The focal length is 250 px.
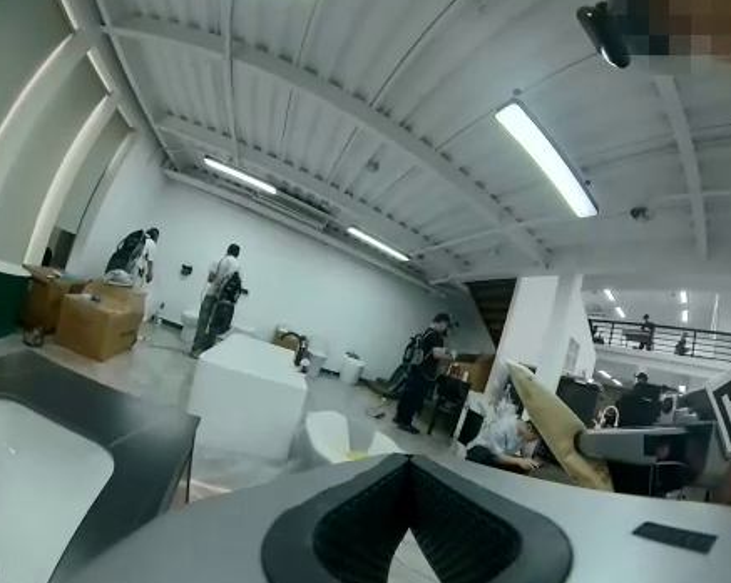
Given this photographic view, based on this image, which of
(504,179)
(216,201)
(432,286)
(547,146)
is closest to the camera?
(547,146)

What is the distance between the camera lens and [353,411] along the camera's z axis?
3.410 meters

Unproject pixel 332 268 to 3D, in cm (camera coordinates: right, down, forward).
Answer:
(-71.4, -50.2, 542.8)

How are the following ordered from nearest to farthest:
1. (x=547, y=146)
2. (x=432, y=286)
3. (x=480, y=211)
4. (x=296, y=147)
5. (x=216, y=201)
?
1. (x=547, y=146)
2. (x=480, y=211)
3. (x=296, y=147)
4. (x=216, y=201)
5. (x=432, y=286)

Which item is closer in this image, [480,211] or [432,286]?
[480,211]

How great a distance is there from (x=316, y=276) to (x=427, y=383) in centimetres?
321.8

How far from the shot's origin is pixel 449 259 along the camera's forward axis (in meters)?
4.692

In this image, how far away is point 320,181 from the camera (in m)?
3.827

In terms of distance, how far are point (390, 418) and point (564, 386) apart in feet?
8.372

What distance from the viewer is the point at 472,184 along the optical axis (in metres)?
2.534

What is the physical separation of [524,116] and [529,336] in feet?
10.180

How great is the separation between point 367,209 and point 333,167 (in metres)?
0.913

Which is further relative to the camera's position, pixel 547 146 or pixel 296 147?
pixel 296 147

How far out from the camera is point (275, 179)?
14.220ft

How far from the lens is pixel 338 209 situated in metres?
4.647

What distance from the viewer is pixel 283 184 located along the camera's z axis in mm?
4419

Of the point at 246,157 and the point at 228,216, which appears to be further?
the point at 228,216

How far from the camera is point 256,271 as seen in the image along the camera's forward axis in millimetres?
4961

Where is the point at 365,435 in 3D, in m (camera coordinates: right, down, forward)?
(-0.031, 1.224, 1.936)

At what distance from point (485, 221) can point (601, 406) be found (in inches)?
116.40

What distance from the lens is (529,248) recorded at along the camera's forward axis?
113.40 inches

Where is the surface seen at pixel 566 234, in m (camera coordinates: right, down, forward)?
(2.466, -0.808, 2.552)

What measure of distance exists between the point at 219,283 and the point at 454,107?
342.2 centimetres
